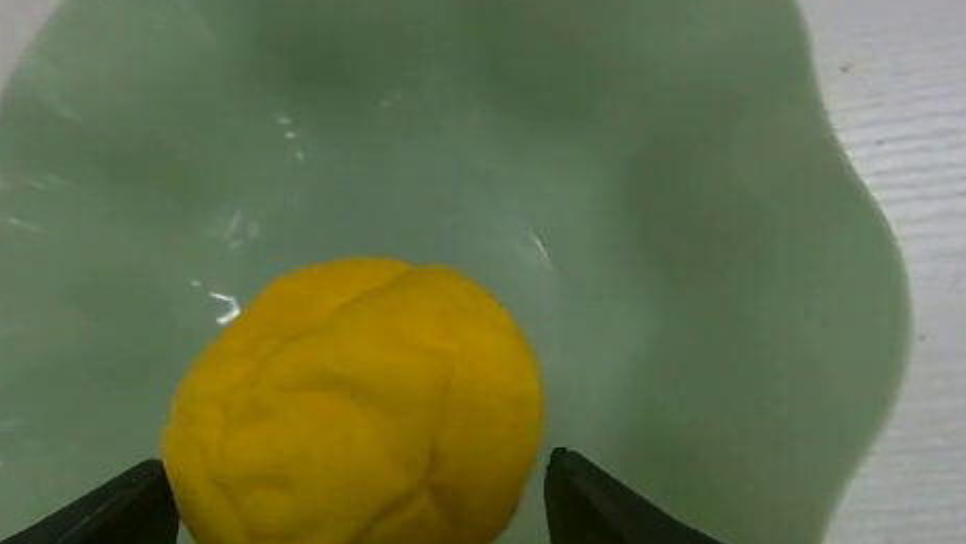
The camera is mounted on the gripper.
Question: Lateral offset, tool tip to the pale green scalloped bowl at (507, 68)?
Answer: Approximately 1.4 inches to the right.

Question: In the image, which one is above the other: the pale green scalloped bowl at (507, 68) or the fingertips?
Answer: The pale green scalloped bowl at (507, 68) appears above the fingertips in the image.

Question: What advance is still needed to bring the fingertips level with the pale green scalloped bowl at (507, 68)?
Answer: About 4.5 inches, forward only.

